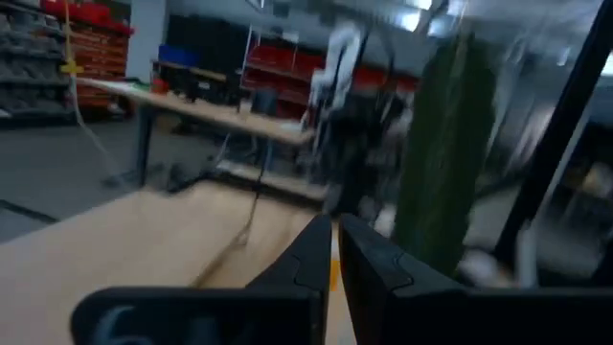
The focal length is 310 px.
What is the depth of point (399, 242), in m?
0.297
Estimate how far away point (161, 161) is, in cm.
329.3
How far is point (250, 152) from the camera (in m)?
3.834
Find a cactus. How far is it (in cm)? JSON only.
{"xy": [454, 115], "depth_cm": 24.5}
